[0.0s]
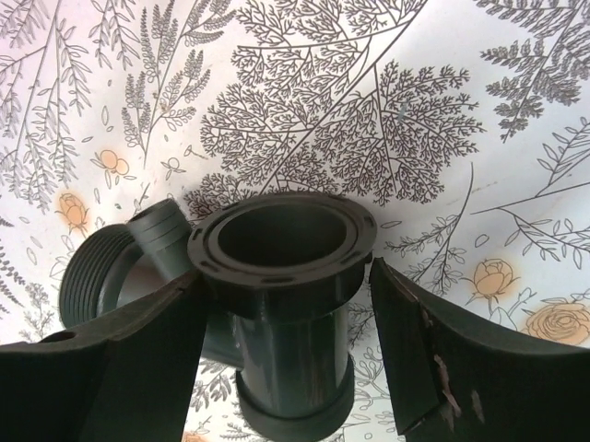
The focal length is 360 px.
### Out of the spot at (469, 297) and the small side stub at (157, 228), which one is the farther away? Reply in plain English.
Farther: the spot at (469, 297)

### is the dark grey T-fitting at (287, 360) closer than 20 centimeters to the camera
Yes.

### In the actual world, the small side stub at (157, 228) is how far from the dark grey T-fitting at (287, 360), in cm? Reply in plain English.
Somewhere around 7.1 centimeters.

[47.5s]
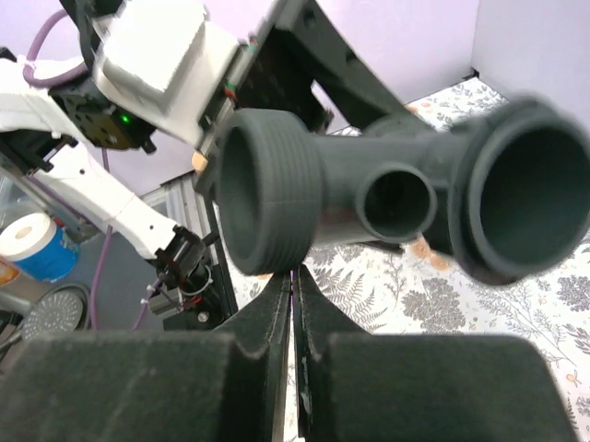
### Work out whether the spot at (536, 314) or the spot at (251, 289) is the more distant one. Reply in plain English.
The spot at (251, 289) lies farther out.

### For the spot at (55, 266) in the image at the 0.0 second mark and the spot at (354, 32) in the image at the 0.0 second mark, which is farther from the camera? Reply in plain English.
The more distant is the spot at (55, 266) in the image at the 0.0 second mark.

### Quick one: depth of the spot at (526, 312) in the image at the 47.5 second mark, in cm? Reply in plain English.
52.4 centimeters, roughly.

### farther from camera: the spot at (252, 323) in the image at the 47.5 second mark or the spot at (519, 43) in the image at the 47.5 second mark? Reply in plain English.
The spot at (519, 43) in the image at the 47.5 second mark, I'd say.

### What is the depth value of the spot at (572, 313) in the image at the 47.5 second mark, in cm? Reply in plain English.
I'd say 50.9 centimeters.

